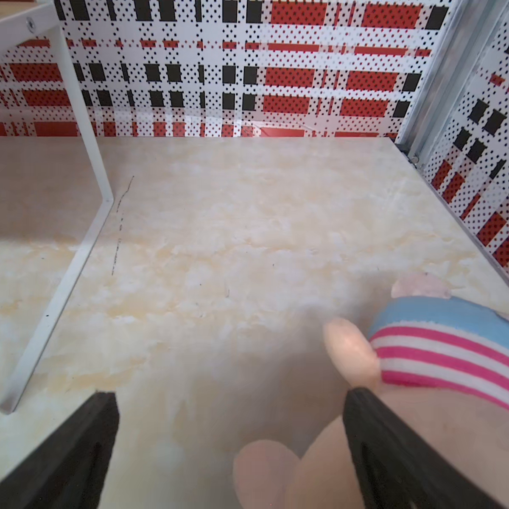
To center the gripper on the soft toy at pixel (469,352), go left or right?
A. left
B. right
B
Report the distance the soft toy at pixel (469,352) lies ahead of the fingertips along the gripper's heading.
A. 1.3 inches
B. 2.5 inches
A
